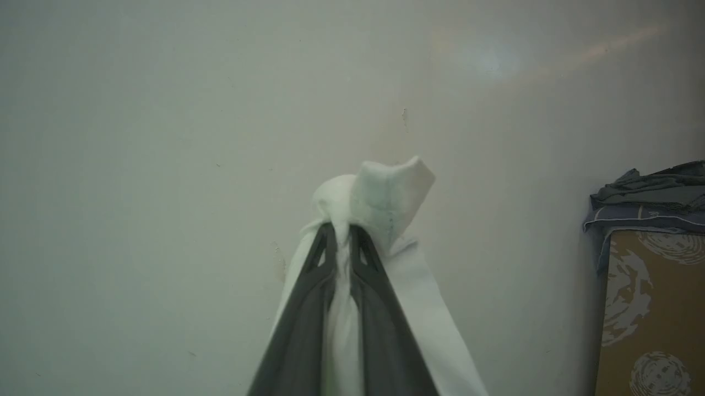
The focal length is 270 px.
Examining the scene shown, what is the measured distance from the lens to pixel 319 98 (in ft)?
1.649

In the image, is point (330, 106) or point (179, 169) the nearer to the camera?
point (179, 169)

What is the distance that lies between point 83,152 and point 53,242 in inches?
5.05

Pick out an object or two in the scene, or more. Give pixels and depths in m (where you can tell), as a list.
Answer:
- pale wall (166,137): 0.407 m
- garment (385,192)
- brown printed box (650,308)

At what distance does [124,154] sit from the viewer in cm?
38.5

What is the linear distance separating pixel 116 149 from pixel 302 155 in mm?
272

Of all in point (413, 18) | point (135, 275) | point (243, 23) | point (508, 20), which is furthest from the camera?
point (508, 20)

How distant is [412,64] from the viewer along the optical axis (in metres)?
0.584

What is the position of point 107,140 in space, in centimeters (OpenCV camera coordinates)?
(-34.9, -7.4, 37.7)

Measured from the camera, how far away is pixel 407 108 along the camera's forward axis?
56.9 centimetres

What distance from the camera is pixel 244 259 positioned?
0.434 metres

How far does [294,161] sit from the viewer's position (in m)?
0.477

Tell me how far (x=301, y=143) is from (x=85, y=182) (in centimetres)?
31.7

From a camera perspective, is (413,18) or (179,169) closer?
(179,169)

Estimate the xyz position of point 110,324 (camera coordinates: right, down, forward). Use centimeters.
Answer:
(-33.5, 18.6, 36.4)

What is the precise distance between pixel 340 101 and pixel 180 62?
270 mm

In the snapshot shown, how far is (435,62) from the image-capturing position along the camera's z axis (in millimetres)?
607

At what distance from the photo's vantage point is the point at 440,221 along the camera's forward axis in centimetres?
56.8
